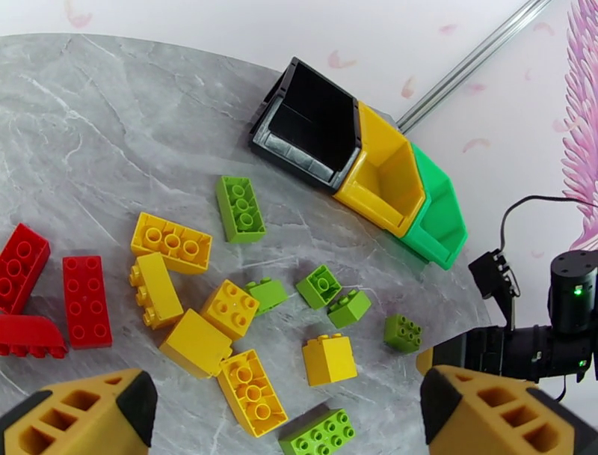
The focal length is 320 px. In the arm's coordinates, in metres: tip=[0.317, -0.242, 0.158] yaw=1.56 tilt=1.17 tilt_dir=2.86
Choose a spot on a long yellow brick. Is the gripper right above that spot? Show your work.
Long yellow brick: at (250, 393)
Where the gripper would land: (181, 401)
Offset right in the image: about 0.051 m
Offset up in the image: about 0.014 m
Image right, in the arm's axes = (cos(yaw), sin(yaw)) = (cos(1.56), sin(1.56)) = (0.011, 1.000)
Image up, in the arm's axes = (-sin(yaw), cos(yaw)) = (-1.000, 0.011)
Move = offset right * image right + offset up * image up = 0.051 * (0.011, 1.000) + 0.014 * (-1.000, 0.011) = (-0.013, 0.051) m
Target = tip + move = (0.317, -0.242) + (-0.013, 0.051) = (0.304, -0.191) m
Length of the move = sqrt((-0.013)^2 + 0.051^2) = 0.053 m
Lined up (within 0.02 m)? 0.053 >= 0.02, so no
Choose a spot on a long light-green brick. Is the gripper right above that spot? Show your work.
Long light-green brick: at (317, 432)
Where the gripper would land: (181, 401)
Offset right in the image: about 0.106 m
Offset up in the image: about -0.019 m
Image right, in the arm's axes = (cos(yaw), sin(yaw)) = (cos(1.56), sin(1.56)) = (0.011, 1.000)
Image up, in the arm's axes = (-sin(yaw), cos(yaw)) = (-1.000, 0.011)
Move = offset right * image right + offset up * image up = 0.106 * (0.011, 1.000) + (-0.019) * (-1.000, 0.011) = (0.020, 0.106) m
Target = tip + move = (0.317, -0.242) + (0.020, 0.106) = (0.337, -0.136) m
Length of the move = sqrt(0.020^2 + 0.106^2) = 0.108 m
Lined up (within 0.02 m)? 0.108 >= 0.02, so no
